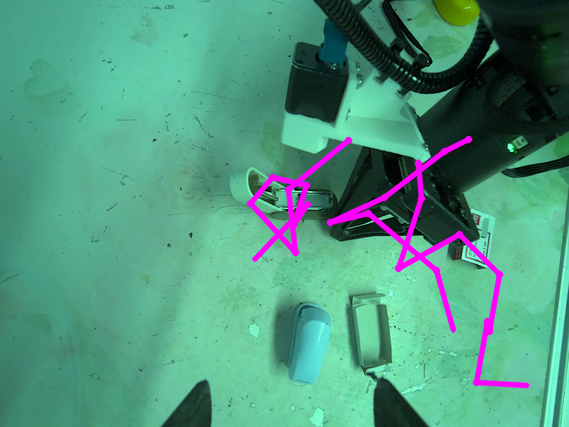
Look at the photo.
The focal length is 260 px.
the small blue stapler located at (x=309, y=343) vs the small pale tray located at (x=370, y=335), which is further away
the small pale tray
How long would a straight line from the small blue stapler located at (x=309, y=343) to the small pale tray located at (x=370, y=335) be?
approximately 7.5 cm
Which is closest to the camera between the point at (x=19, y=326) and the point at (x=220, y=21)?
the point at (x=19, y=326)
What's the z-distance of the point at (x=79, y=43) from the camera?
approximately 27.2 cm
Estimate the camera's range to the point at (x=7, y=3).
approximately 27.3 cm
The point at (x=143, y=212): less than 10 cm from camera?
no
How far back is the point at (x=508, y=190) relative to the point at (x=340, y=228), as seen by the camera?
approximately 5.9 cm
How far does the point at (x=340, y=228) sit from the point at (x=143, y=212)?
approximately 17.9 cm
